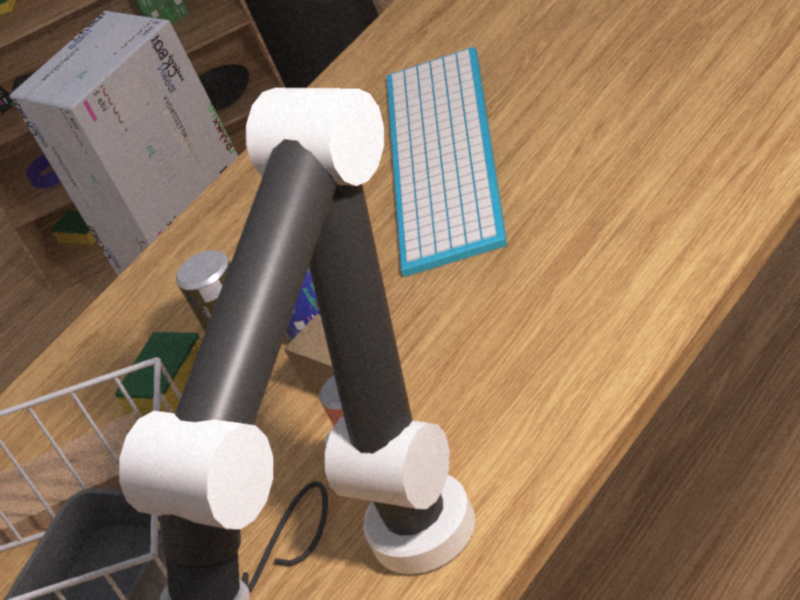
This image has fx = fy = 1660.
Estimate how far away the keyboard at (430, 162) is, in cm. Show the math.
Actual size ≈ 13.1 cm
Edges: (394, 168), (492, 153)
Apparent size = √((492 − 394)² + (168 − 153)²) = 99 px
Depth = focal length × actual size / apparent size = 1660 × 13.1 / 99 = 219.7 cm
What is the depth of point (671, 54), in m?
2.138
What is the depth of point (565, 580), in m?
2.659
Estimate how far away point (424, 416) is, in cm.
179.9
